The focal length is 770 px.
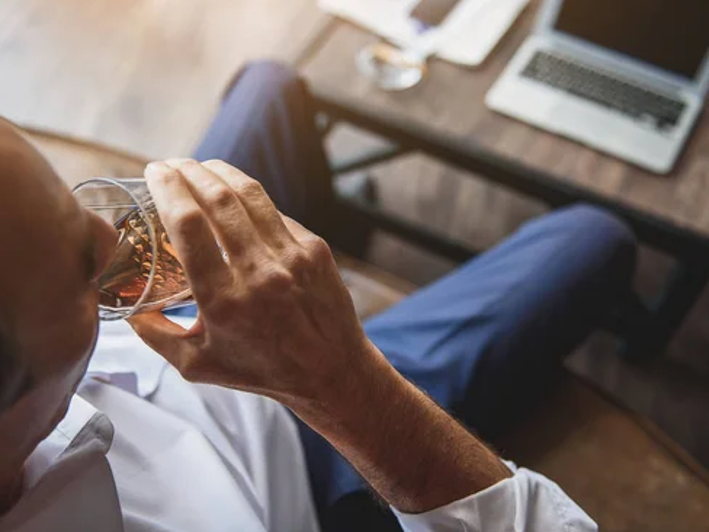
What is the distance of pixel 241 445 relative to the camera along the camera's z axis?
0.94 m

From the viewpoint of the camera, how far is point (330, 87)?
56.1 inches

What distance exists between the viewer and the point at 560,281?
1097 millimetres

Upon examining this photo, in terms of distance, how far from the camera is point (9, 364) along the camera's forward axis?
546 mm

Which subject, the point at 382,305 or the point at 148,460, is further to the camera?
the point at 382,305

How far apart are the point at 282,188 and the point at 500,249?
359 millimetres

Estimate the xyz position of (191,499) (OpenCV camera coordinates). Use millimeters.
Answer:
(-177, 253, 831)

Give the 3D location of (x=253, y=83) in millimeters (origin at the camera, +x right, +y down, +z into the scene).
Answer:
(-164, -296, 1247)

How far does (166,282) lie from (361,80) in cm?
88

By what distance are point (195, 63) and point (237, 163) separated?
1.26 metres

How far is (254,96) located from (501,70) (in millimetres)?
505

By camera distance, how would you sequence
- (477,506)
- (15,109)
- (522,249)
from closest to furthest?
(477,506)
(522,249)
(15,109)

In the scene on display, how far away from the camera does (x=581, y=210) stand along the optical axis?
1.21m

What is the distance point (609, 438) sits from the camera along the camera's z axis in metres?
1.15

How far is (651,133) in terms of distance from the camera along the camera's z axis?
1.37 meters

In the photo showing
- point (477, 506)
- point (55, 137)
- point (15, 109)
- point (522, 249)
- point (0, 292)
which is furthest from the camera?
point (15, 109)

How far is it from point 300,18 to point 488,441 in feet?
5.42

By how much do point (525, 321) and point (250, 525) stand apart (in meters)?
0.47

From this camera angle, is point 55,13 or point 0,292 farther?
point 55,13

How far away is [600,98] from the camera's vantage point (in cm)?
142

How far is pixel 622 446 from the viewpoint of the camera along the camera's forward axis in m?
1.15

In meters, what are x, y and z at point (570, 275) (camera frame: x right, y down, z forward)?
(0.31, 0.01, 1.11)

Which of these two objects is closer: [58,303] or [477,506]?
[58,303]
